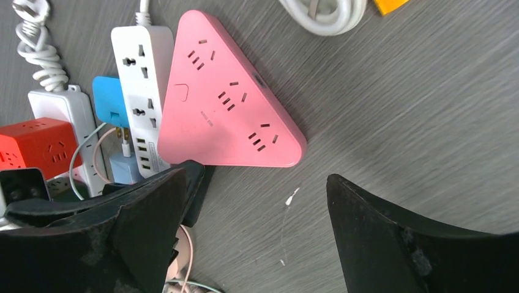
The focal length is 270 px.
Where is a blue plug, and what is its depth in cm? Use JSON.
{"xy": [109, 100], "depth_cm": 29.8}
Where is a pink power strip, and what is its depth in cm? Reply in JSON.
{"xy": [229, 127], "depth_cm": 21.9}
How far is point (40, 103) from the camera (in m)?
0.332
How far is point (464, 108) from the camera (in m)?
0.183
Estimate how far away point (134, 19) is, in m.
0.268
